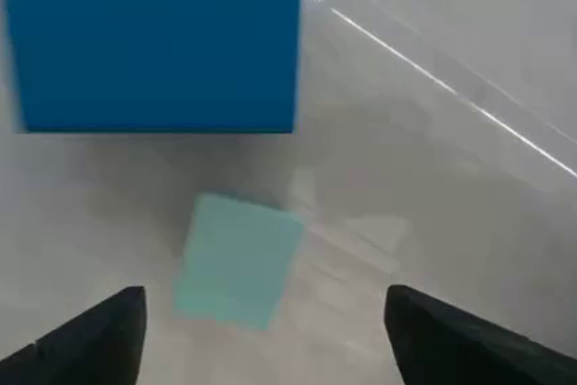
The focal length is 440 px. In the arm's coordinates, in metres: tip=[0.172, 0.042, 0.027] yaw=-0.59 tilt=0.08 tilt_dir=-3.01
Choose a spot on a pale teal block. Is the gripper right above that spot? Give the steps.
Pale teal block: at (238, 260)
Spot straight below the gripper: (274, 266)
Error right in the image ≈ -0.011 m
Error up in the image ≈ 0.002 m
Image right, in the arm's axes = (cos(yaw), sin(yaw)) = (cos(-0.59), sin(-0.59)) = (0.831, -0.556)
Image up, in the arm's axes = (-sin(yaw), cos(yaw)) = (0.556, 0.831)
Move = error right × image right + error up × image up = -0.011 × (0.831, -0.556) + 0.002 × (0.556, 0.831) = (-0.008, 0.008) m
Target = tip + move = (0.172, 0.042) + (-0.008, 0.008) = (0.164, 0.050) m
Distance to move = √((-0.008)² + 0.008²) = 0.011 m
Lined up (within 0.02 m)? 0.011 < 0.02, so yes
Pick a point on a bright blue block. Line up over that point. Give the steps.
Bright blue block: at (153, 60)
Spot straight below the gripper: (274, 266)
Error right in the image ≈ -0.029 m
Error up in the image ≈ 0.056 m
Image right, in the arm's axes = (cos(yaw), sin(yaw)) = (cos(-0.59), sin(-0.59)) = (0.831, -0.556)
Image up, in the arm's axes = (-sin(yaw), cos(yaw)) = (0.556, 0.831)
Move = error right × image right + error up × image up = -0.029 × (0.831, -0.556) + 0.056 × (0.556, 0.831) = (0.007, 0.063) m
Target = tip + move = (0.172, 0.042) + (0.007, 0.063) = (0.179, 0.105) m
Distance to move = √(0.007² + 0.063²) = 0.063 m
Lined up to begin with (within 0.02 m)? 0.063 ≥ 0.02, so no
